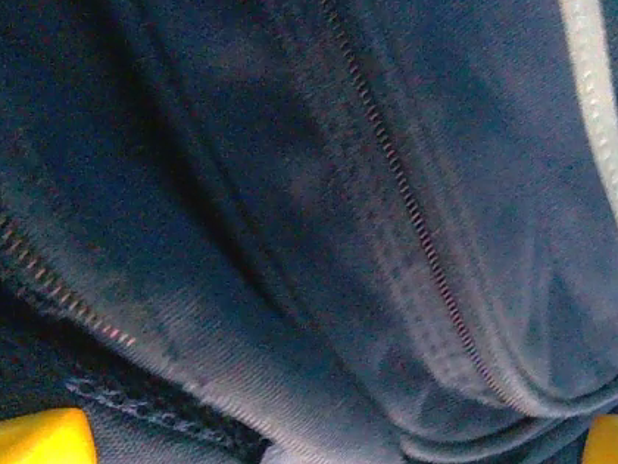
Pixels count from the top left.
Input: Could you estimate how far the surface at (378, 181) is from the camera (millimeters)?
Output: Approximately 98mm
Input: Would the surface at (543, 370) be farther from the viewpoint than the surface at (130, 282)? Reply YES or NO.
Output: YES
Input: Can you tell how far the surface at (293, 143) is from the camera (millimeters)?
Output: Approximately 96mm
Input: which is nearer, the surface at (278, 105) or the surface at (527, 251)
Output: The surface at (278, 105)
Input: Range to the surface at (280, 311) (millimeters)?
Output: Approximately 105mm
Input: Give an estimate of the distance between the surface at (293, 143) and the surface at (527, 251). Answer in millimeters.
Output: Approximately 57mm
